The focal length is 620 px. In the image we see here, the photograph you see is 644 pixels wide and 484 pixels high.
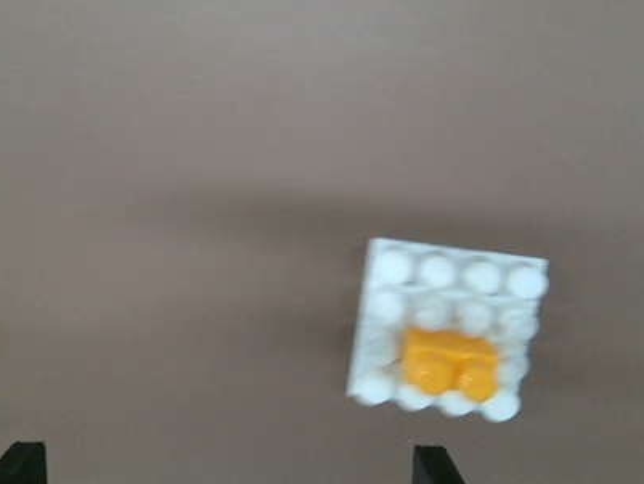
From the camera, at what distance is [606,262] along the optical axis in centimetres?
47.5

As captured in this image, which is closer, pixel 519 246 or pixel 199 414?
pixel 519 246

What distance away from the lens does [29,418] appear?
508 millimetres

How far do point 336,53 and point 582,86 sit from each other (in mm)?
171

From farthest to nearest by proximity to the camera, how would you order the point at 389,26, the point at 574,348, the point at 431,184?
the point at 574,348 → the point at 431,184 → the point at 389,26

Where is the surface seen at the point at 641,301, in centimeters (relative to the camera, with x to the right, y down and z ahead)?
(23.7, 4.4, 48.3)

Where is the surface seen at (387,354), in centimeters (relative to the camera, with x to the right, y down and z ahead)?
(4.9, 8.5, 47.9)

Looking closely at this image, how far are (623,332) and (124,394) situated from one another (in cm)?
39.4

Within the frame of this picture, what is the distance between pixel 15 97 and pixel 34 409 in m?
0.256

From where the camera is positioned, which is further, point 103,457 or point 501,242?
point 103,457

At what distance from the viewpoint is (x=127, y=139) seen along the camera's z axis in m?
0.449

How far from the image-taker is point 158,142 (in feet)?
1.474

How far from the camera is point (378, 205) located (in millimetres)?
463

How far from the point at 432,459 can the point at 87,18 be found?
0.401 metres

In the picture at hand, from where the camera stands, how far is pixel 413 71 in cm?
43.8

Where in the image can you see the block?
[448, 362]

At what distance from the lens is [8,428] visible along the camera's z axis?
20.13 inches

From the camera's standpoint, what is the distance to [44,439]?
0.514 m
